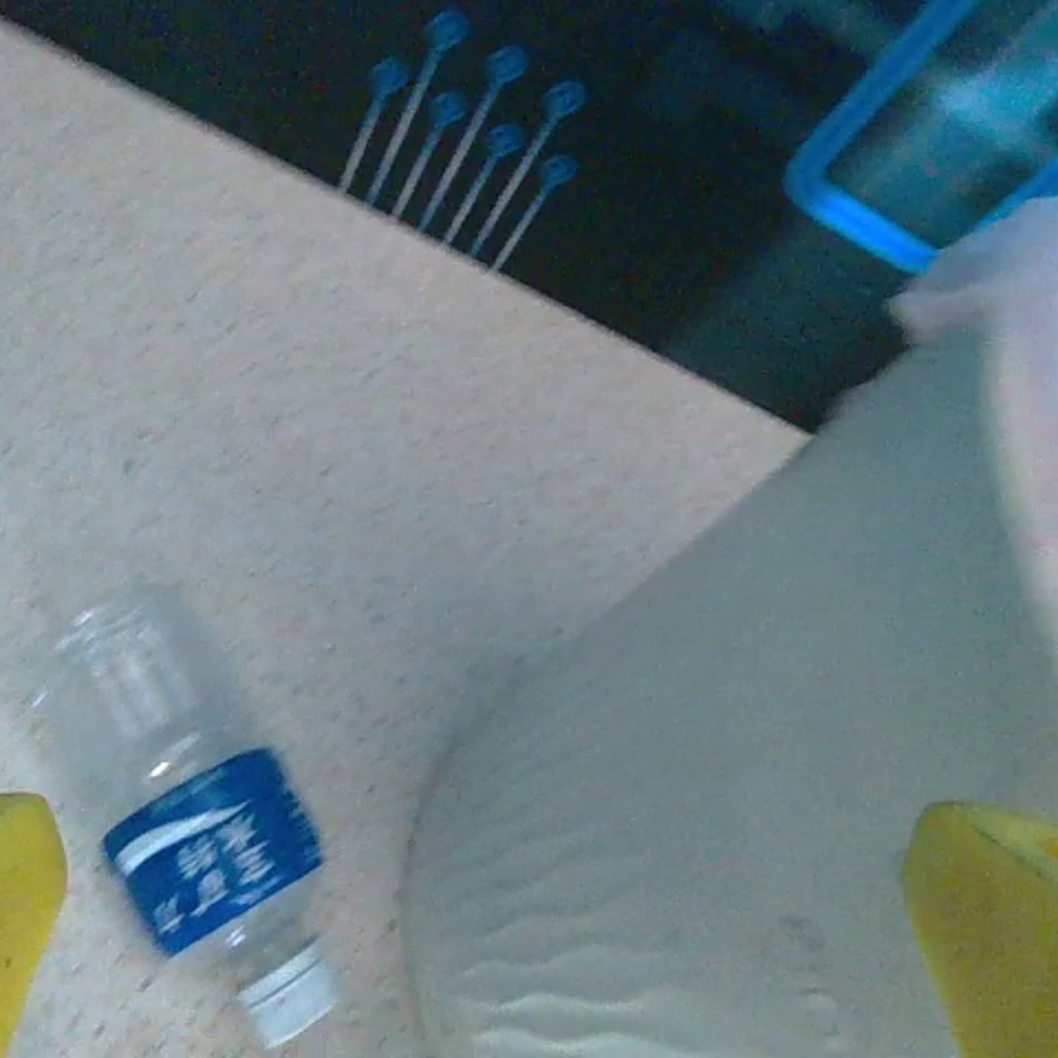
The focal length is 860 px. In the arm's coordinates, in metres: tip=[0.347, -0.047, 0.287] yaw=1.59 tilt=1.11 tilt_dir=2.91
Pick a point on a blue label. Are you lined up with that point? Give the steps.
Blue label: at (228, 838)
Going straight down, the gripper lands at: (129, 1004)
Gap right in the picture ≈ 0.013 m
Gap up in the picture ≈ 0.045 m
Picture right, in the arm's axes = (cos(yaw), sin(yaw)) = (cos(1.59), sin(1.59)) = (-0.019, 1.000)
Picture up, in the arm's axes = (-sin(yaw), cos(yaw)) = (-1.000, -0.019)
Move = gap right × picture right + gap up × picture up = 0.013 × (-0.019, 1.000) + 0.045 × (-1.000, -0.019) = (-0.045, 0.012) m
New position = tip + move = (0.347, -0.047) + (-0.045, 0.012) = (0.302, -0.035) m
Distance to move = √((-0.045)² + 0.012²) = 0.047 m
Lined up (within 0.02 m)? 0.047 ≥ 0.02, so no
